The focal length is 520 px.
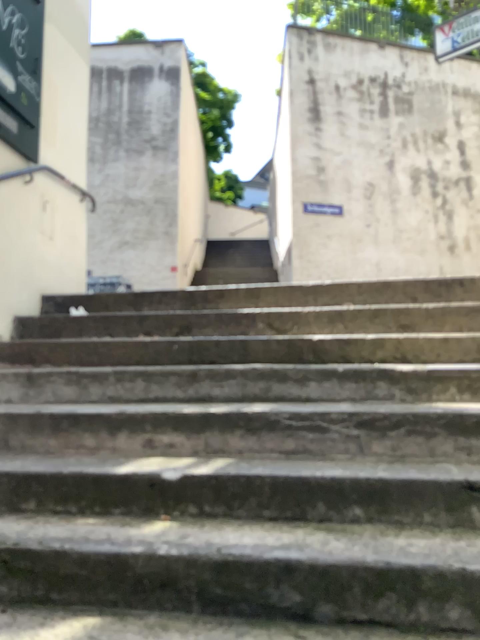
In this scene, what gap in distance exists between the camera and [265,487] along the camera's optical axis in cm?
170

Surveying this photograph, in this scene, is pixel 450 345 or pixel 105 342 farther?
pixel 105 342

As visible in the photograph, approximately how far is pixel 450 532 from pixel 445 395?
28.4 inches

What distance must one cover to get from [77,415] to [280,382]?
87 centimetres

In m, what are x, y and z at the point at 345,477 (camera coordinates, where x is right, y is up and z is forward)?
(0.34, -0.51, 1.69)

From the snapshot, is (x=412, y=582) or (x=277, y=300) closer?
(x=412, y=582)

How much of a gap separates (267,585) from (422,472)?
647 mm

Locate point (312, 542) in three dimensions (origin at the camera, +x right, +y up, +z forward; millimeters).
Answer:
(198, -621, 1446)

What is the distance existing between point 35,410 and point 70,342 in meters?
0.80

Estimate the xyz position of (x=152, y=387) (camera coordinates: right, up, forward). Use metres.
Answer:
(-0.40, -0.32, 2.38)

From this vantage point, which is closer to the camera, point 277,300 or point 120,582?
point 120,582

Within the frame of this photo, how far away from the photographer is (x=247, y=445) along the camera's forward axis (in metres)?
1.97

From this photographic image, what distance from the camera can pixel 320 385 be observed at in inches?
89.4

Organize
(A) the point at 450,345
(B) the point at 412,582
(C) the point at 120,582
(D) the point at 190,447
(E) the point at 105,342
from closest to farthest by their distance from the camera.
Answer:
(B) the point at 412,582 → (C) the point at 120,582 → (D) the point at 190,447 → (A) the point at 450,345 → (E) the point at 105,342

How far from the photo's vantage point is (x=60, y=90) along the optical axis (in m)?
3.88

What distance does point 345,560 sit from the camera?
53.6 inches

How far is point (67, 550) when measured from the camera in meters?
1.48

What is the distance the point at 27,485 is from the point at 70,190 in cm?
267

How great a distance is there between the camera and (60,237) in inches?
150

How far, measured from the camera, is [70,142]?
3.96 m

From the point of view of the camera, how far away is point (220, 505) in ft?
5.55

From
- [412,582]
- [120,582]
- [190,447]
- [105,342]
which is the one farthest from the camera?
[105,342]

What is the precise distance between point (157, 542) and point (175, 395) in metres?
0.86
